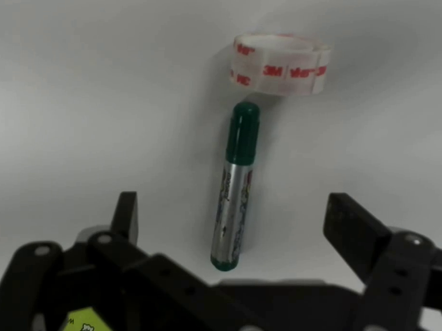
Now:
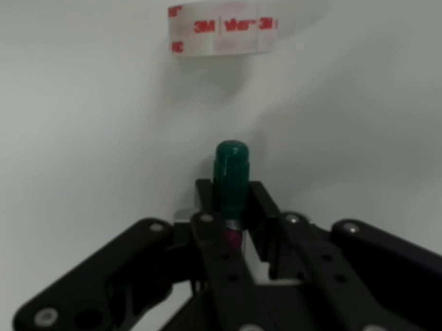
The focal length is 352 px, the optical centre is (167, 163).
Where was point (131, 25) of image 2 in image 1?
[189, 38]
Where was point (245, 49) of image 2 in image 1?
[302, 92]
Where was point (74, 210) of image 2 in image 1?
[114, 188]
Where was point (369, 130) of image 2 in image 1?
[377, 145]
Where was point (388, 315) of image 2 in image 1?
on the gripper
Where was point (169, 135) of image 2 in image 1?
[209, 134]
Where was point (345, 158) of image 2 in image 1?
[353, 164]
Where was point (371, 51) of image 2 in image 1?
[393, 84]
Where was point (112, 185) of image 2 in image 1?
[151, 170]
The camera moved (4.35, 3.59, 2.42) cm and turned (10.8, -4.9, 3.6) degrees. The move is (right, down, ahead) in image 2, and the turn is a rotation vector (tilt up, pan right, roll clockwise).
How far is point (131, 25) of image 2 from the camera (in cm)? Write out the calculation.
Same point in image 1: (189, 38)
Lens distortion: small
Corrected for the turn = (189, 38) rotated by (-10.8, 4.9, -3.6) degrees = (212, 106)
Shift in x = 212 − 131 = 81 px
Pixels from centre = 212 − 167 = 45 px
Depth = (focal length × move right − pixels from centre × move ahead) / shift = (352 × 4.35 − 45 × 2.42) / 81 = (1531.2 − 108.9) / 81 = 1422.3 / 81 = 17.6 cm
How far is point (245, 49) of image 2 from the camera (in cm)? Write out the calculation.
Same point in image 1: (302, 92)
Lens distortion: small
Corrected for the turn = (302, 92) rotated by (-10.8, 4.9, -3.6) degrees = (332, 149)
Shift in y = 149 − 49 = 100 px
Pixels from centre = 149 − 163 = -14 px
Depth = (focal length × move down − pixels from centre × move ahead) / shift = (352 × 3.59 − (-14) × 2.42) / 100 = (1263.68 − (-33.88)) / 100 = 1297.56 / 100 = 13.0 cm
